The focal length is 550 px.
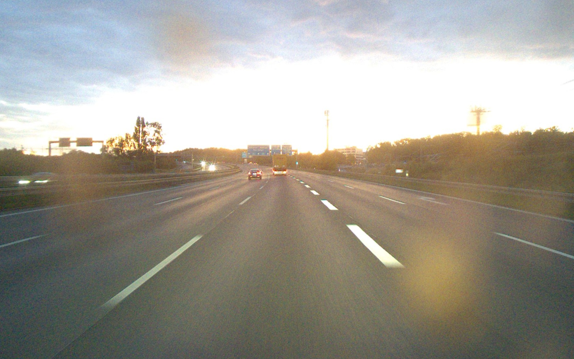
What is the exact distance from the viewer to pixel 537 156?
33.8m

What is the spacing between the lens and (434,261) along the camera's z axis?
947 cm

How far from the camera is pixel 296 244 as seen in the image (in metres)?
11.5

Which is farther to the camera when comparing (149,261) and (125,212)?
(125,212)

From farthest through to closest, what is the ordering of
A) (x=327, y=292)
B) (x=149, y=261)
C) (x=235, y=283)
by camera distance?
(x=149, y=261) → (x=235, y=283) → (x=327, y=292)

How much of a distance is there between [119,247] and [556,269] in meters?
8.03

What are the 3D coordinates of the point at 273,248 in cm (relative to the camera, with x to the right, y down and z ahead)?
(-28, 130, 1102)

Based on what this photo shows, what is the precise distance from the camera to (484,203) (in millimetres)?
24491

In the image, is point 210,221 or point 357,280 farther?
point 210,221

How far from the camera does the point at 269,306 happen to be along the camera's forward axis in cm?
629

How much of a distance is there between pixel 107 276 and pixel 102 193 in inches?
1048

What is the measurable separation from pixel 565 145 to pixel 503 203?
1014 cm

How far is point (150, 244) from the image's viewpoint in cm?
1170

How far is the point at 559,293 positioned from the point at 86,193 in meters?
29.9

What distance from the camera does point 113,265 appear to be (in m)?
9.07

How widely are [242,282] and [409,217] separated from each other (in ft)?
36.3

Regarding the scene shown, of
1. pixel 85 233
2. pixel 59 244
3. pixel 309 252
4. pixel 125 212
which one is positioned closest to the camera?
pixel 309 252

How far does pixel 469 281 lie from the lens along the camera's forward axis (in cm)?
772

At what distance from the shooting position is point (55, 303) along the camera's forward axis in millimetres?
6499

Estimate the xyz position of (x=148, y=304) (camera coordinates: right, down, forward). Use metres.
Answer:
(-1.60, 1.38, 6.47)

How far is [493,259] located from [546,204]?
12.5 meters

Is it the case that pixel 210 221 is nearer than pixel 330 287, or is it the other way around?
pixel 330 287

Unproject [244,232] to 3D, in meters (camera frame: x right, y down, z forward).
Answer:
(-1.05, 1.24, 13.65)
